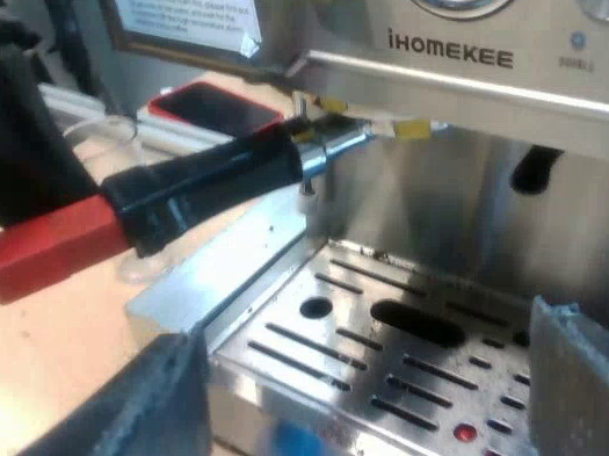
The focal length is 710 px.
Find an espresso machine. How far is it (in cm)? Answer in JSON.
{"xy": [462, 65], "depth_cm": 20.5}
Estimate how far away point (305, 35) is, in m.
0.231
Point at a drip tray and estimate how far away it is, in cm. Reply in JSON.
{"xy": [357, 402], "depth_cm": 34.7}
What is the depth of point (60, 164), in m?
0.264
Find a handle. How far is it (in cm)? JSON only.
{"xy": [207, 187], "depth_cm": 27.9}
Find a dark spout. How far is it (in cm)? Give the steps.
Position in the image: (531, 169)
Edge pixels: (519, 162), (550, 176)
Size in the image = sqrt((550 - 519)^2 + (176 - 162)^2) = 34 px
Physical size: about 1.3 cm
Depth = focal length * physical size / size in the image = 710 * 1.3 / 34 = 27.1 cm
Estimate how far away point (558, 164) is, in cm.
34.2
